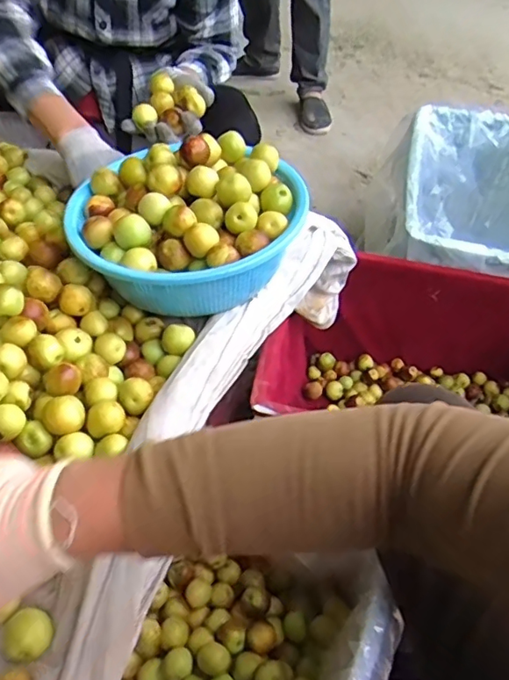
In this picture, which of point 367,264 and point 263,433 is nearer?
point 263,433

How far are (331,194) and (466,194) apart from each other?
0.448 metres

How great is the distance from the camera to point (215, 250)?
548 mm

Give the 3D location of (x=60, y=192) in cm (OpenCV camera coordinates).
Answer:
(-28.2, -21.4, 79.2)

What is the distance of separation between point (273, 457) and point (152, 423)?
0.209 metres

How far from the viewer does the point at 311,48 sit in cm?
166.0

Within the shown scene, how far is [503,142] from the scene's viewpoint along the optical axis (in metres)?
1.227

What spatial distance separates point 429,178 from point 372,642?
1033mm

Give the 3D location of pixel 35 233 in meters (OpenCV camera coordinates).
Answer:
(-0.270, -0.131, 0.671)

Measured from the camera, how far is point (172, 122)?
2.434ft

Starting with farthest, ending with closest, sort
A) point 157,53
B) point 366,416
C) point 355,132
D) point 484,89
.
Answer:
point 484,89
point 355,132
point 157,53
point 366,416

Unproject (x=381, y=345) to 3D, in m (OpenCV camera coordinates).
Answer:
(0.245, 0.011, 1.053)

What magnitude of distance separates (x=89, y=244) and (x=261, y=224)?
18.3 cm

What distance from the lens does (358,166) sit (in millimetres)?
1654

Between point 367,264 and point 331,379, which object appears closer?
point 367,264

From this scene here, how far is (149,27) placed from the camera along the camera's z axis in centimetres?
91.8

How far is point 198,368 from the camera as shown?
0.538 metres

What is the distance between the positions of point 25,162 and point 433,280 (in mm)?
690

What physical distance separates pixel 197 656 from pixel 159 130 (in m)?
0.648

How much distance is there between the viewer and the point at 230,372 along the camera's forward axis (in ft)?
1.909

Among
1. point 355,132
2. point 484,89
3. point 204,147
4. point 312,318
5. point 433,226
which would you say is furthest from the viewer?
point 484,89

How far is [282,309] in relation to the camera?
659 mm

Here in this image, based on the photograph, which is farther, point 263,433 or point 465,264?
point 465,264
